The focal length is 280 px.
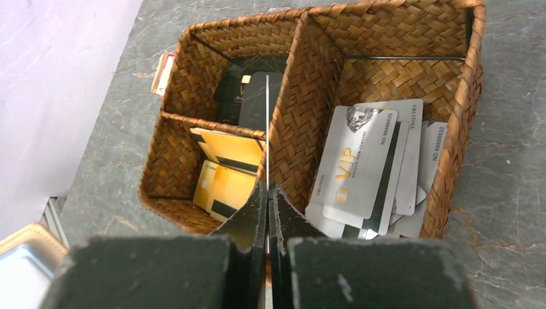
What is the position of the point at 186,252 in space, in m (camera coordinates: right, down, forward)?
(-0.010, 0.012, 0.033)

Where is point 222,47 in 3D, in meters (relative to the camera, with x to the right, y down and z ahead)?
(-0.055, -0.121, 0.310)

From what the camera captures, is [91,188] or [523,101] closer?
[523,101]

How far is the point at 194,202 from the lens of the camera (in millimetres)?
326

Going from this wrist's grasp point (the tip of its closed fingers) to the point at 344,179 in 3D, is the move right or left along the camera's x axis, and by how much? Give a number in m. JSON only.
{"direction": "right", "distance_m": 0.060}

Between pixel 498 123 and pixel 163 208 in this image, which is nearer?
pixel 498 123

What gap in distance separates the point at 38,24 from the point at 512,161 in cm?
72.7

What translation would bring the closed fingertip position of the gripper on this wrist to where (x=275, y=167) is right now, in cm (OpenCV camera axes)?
(0.4, -0.8, 5.6)

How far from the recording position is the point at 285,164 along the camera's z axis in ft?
0.709

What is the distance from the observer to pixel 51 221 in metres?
0.630

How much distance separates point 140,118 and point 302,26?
36.7 centimetres

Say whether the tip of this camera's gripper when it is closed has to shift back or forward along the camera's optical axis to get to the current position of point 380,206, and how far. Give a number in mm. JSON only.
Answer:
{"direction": "forward", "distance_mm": 55}

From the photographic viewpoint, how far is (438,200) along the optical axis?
131 mm

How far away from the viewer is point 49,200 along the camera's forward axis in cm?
65.8

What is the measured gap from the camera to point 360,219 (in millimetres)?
212

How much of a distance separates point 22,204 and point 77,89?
0.962 ft

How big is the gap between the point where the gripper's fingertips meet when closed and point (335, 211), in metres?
0.097

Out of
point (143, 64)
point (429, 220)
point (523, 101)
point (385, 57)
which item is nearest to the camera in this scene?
point (429, 220)

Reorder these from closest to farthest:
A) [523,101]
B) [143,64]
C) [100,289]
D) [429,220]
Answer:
[100,289]
[429,220]
[523,101]
[143,64]

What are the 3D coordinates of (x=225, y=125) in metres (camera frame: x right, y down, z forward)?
(-0.038, -0.024, 0.225)

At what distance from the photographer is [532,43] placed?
18.1 cm

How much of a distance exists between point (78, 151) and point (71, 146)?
0.069 feet

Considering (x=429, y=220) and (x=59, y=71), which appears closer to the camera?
(x=429, y=220)

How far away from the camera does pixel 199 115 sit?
32.7 centimetres

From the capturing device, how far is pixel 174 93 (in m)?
0.294

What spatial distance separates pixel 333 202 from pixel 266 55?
0.171 m

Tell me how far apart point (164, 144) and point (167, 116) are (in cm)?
3.5
